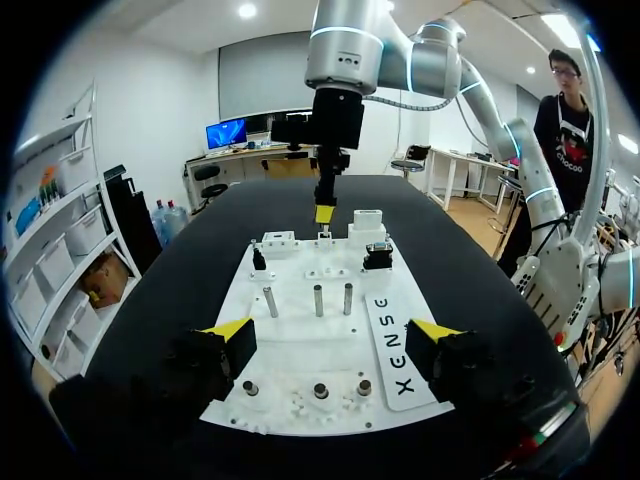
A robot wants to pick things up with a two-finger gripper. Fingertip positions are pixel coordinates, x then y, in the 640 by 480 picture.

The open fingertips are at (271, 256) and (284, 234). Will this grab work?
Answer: Yes

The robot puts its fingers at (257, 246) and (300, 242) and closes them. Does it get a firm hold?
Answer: Yes

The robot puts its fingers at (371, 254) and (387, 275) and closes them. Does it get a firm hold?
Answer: Yes

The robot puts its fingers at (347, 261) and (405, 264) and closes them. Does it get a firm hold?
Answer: Yes

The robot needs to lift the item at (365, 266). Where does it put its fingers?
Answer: [[352, 256], [403, 271]]

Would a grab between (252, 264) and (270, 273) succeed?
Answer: Yes

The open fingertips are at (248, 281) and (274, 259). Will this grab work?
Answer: Yes

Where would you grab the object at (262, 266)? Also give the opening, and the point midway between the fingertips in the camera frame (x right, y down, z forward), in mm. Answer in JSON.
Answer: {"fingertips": [[255, 281], [266, 257]], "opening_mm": 55, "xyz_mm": [-94, 34, 278]}

